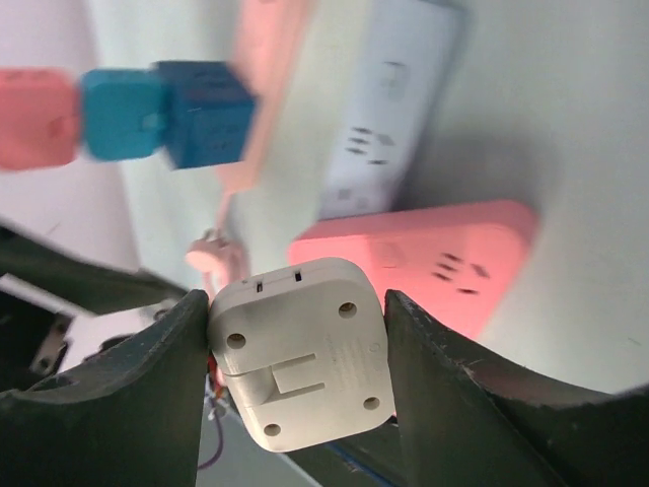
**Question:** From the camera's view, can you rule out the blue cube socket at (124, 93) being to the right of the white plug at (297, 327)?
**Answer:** yes

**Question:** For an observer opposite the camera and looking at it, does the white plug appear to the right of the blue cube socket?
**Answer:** no

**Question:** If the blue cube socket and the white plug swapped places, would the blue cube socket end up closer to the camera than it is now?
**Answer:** yes

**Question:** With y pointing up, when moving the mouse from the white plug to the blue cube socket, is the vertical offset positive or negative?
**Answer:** positive

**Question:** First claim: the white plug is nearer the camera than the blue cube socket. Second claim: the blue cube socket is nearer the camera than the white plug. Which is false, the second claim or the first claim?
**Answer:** the second claim

